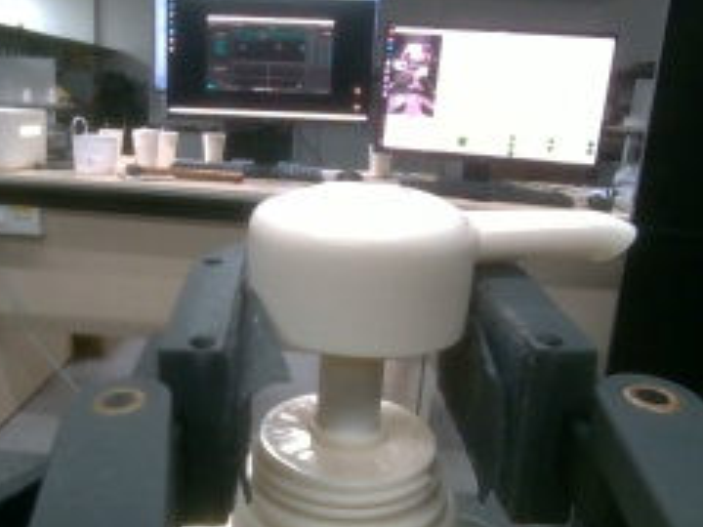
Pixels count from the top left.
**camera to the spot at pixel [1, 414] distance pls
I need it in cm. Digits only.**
172

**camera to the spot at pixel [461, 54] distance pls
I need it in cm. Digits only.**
174

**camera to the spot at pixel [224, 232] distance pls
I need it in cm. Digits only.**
146

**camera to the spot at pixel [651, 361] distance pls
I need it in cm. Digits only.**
124

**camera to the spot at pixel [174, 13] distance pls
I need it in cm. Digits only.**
174

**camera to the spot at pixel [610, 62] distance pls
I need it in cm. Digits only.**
171

